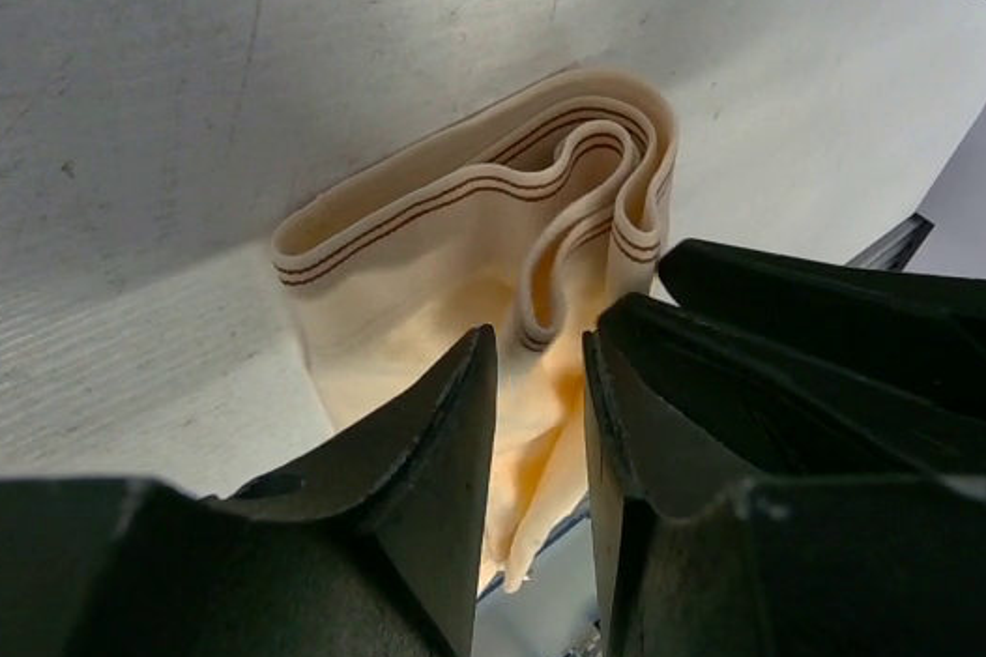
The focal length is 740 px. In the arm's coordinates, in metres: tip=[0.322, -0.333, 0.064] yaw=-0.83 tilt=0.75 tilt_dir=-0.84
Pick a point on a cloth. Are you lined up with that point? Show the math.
Cloth: pixel (519, 219)
Going straight down, the gripper lands at: (528, 327)
Gap right in the picture ≈ 0.015 m
Gap up in the picture ≈ 0.005 m
Picture right, in the arm's axes = (cos(yaw), sin(yaw)) = (cos(-0.83), sin(-0.83)) = (0.675, -0.738)
Picture up, in the arm's axes = (-sin(yaw), cos(yaw)) = (0.738, 0.675)
Move = gap right * picture right + gap up * picture up = 0.015 * (0.675, -0.738) + 0.005 * (0.738, 0.675) = (0.014, -0.008) m
New position = tip + move = (0.322, -0.333) + (0.014, -0.008) = (0.336, -0.341) m
Distance to move = sqrt(0.014^2 + (-0.008)^2) = 0.016 m
Lined up (within 0.02 m)? 0.016 < 0.02, so yes
